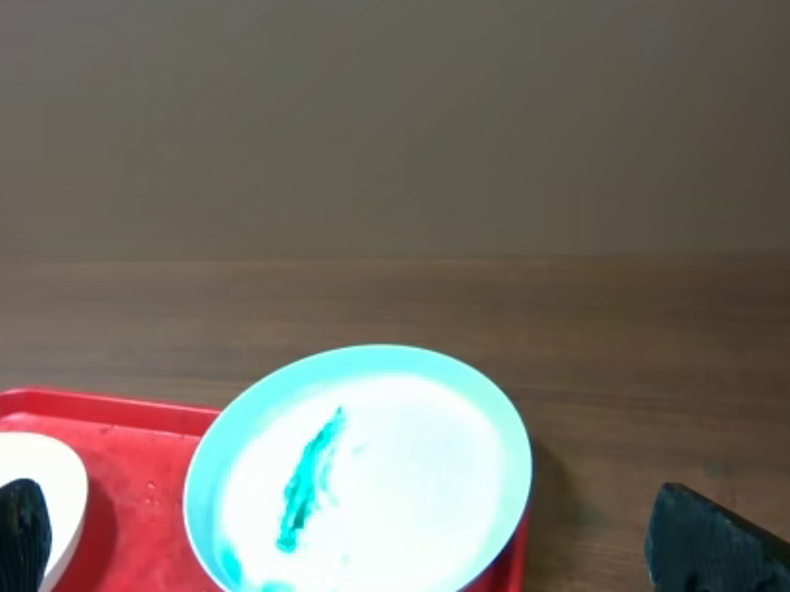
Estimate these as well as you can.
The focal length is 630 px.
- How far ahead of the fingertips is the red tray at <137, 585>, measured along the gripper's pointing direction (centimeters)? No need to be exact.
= 15
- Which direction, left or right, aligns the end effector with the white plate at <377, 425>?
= right
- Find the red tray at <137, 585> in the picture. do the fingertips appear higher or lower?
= higher
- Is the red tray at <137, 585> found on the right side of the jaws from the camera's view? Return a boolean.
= false
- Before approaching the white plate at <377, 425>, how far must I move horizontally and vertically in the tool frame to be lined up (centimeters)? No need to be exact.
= 2 right, 16 down
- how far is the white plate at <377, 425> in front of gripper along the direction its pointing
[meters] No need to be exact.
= 0.23
